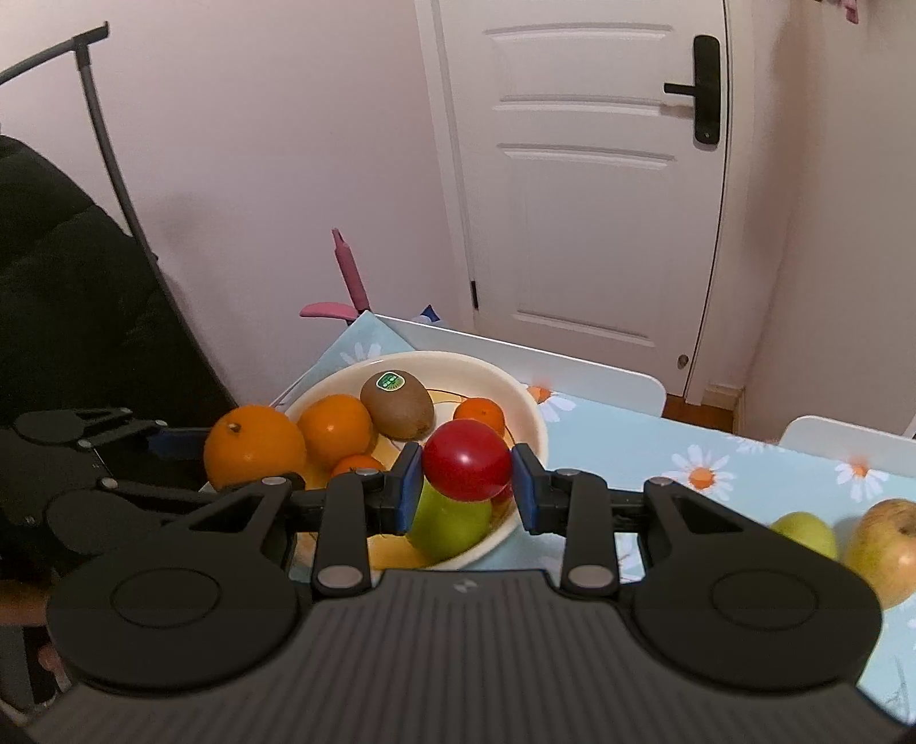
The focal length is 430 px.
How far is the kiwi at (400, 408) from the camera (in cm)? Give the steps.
Real size ≈ 5.7 cm
Edges: (381, 372), (417, 438)
Size in the image = √((417 - 381)² + (438 - 372)²) = 75 px
Distance from the camera = focal length · real size / size in the image = 430 · 5.7 / 75 = 32.7 cm
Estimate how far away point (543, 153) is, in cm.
107.2
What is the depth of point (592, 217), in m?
1.114
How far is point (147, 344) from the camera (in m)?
0.462
